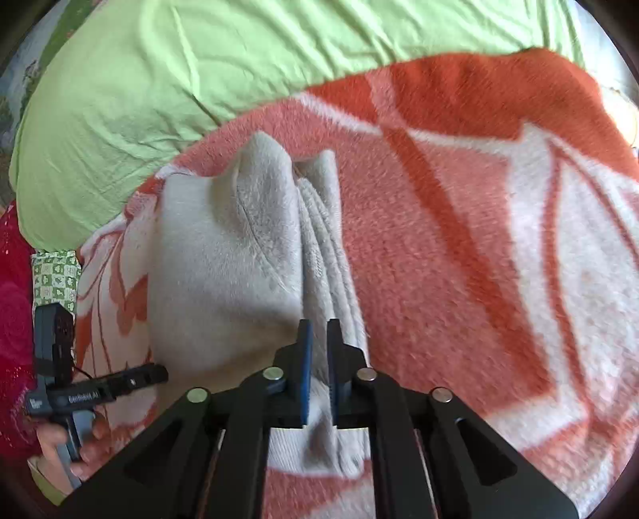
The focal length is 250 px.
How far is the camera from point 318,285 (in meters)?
0.162

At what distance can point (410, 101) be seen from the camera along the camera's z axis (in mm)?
224

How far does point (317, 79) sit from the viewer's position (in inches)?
9.57

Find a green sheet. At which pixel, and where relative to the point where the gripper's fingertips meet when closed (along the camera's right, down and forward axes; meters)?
[200,68], offset (-0.144, -0.273, 0.072)

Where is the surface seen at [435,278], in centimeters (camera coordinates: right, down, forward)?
(8.2, 1.1, 15.9)

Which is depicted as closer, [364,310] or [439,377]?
[439,377]

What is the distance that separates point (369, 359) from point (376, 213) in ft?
0.369

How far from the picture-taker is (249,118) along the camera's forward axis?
272mm

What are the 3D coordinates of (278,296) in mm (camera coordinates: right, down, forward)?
(-25, 21, 155)

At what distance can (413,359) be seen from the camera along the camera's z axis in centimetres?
14.4

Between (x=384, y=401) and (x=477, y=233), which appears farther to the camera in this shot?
(x=477, y=233)

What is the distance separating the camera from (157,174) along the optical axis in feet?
1.091

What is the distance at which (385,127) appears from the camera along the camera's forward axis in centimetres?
23.2

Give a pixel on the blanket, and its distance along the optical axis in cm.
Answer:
(479,240), 15.3 cm

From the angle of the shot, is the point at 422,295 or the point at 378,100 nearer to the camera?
the point at 422,295

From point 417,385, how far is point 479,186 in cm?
15.8

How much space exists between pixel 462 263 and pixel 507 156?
118 millimetres

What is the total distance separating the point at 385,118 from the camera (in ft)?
0.777

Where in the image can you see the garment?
(224, 264)

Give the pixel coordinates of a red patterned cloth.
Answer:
[16, 327]

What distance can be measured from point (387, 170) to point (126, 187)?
452 mm
